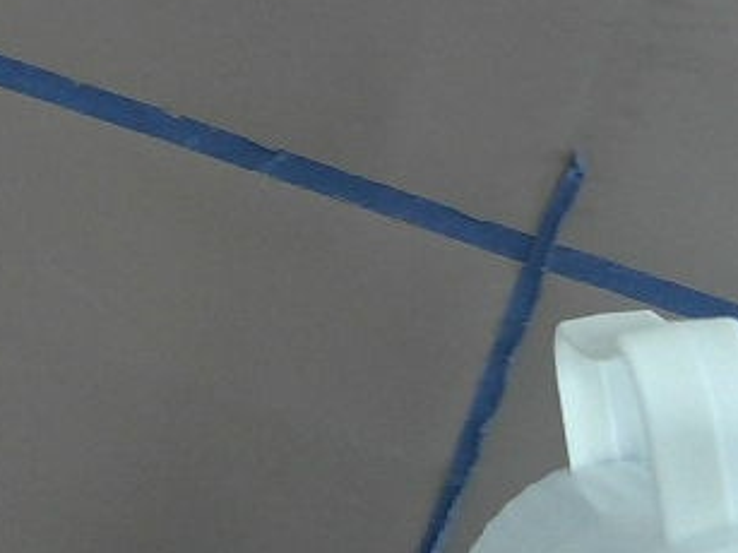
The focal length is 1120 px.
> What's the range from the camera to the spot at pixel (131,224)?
14.5 inches
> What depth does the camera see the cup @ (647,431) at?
7.4 inches
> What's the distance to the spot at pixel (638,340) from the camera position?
7.6 inches
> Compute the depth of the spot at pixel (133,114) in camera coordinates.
14.3 inches
